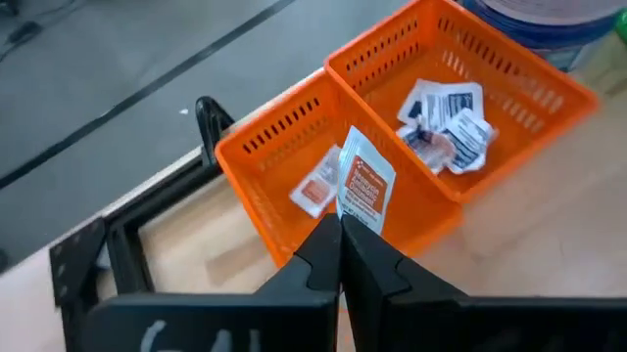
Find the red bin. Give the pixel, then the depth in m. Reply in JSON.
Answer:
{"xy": [295, 230], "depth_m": 0.262}

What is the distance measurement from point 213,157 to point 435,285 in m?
0.254

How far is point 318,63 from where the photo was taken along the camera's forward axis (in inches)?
57.17

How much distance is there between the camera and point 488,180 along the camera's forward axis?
187 mm

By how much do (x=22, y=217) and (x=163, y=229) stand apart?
1796 mm

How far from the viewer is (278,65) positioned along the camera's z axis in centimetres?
151.5

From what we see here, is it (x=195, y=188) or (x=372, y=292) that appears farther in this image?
(x=195, y=188)

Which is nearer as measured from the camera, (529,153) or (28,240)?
(529,153)

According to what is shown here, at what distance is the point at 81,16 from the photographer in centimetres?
214.4

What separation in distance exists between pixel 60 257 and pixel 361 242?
32.7 cm

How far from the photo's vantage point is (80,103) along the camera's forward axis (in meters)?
1.776

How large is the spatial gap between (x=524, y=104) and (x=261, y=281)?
245mm

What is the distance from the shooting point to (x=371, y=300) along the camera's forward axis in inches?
2.78

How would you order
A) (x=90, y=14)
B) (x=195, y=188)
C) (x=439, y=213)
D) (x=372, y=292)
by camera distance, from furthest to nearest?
(x=90, y=14) → (x=195, y=188) → (x=439, y=213) → (x=372, y=292)

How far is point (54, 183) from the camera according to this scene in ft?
5.166

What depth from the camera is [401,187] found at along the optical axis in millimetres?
251

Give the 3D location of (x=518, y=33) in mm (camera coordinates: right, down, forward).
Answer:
(142, -102, 220)

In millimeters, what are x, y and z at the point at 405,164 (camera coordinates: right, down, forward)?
(62, -10, 221)
